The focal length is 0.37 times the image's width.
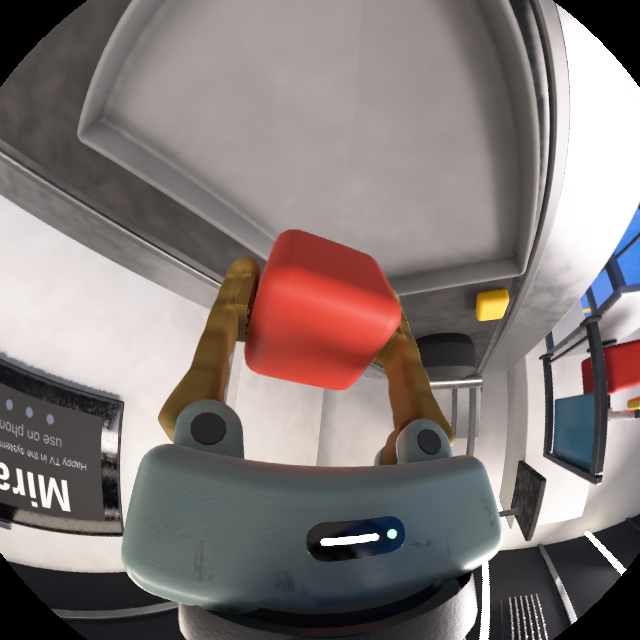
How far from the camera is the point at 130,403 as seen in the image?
4.845ft

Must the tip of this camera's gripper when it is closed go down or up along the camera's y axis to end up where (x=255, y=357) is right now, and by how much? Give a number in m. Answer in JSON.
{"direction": "down", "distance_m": 0.031}

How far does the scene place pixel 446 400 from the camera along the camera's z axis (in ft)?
6.470

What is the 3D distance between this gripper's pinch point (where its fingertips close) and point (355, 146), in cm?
13.2

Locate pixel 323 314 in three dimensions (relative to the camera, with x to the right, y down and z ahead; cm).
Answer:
(0.1, -0.2, 8.5)

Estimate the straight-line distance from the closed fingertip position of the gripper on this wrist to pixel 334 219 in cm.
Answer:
14.6

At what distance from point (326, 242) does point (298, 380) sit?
0.224ft

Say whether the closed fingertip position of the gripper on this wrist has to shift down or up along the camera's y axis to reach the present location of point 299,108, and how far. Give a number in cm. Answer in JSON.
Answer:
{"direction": "up", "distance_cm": 14.2}

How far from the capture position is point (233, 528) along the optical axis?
0.088ft

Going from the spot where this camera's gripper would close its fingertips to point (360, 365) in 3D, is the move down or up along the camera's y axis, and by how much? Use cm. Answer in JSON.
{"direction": "down", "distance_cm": 3.5}

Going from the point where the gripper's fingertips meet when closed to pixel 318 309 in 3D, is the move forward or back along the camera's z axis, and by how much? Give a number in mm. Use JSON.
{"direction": "back", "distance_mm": 51}

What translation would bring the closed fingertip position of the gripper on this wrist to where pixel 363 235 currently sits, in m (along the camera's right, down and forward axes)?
(0.054, -0.084, 0.129)

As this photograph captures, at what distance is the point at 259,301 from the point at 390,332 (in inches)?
2.08

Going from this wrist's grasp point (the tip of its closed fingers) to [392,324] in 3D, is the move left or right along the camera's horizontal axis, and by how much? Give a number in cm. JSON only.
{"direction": "right", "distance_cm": 3.2}

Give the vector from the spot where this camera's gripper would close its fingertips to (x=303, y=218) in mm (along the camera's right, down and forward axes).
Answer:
(-15, -98, 113)

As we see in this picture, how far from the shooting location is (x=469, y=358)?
1.730 feet

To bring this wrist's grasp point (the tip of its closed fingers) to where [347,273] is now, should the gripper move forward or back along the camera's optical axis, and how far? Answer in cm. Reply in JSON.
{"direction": "back", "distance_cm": 4.2}

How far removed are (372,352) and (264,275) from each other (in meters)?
0.054

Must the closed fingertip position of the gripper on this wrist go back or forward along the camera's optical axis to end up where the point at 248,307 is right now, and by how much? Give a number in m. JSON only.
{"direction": "back", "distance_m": 0.038}

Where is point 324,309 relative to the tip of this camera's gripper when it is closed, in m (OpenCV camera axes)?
(0.005, 0.011, -0.051)
